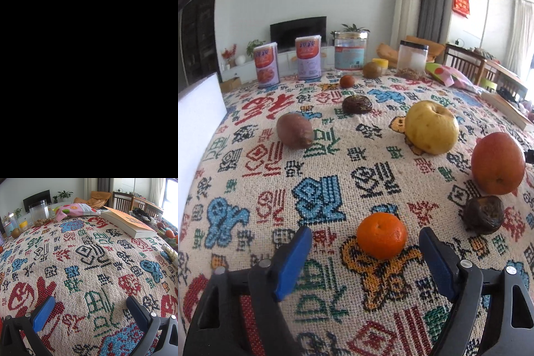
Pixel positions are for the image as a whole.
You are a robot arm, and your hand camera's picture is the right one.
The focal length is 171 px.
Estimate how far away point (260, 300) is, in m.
0.046
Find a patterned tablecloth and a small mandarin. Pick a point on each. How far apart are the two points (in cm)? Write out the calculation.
Patterned tablecloth: pixel (325, 155), depth ≈ 18.0 cm
Small mandarin: pixel (382, 236), depth ≈ 10.3 cm
Gap in the image plane ≈ 8.2 cm
Depth gap = 18.0 - 10.3 = 7.7 cm
Total distance = √(gap in the image plane² + depth gap²) = √(8.2² + 7.7²) = 11.2 cm
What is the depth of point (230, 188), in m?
0.142
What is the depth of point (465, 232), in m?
0.129
